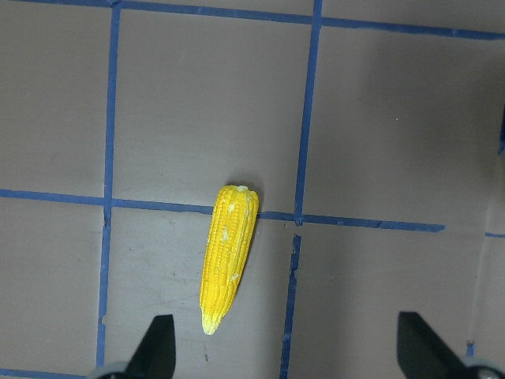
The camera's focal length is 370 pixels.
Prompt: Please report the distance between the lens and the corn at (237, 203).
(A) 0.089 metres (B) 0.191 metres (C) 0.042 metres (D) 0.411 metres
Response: (D)

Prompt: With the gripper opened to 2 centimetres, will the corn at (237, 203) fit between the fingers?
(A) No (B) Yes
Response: (A)

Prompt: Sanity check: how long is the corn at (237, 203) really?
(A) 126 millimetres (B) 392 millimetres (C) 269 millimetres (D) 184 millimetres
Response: (D)

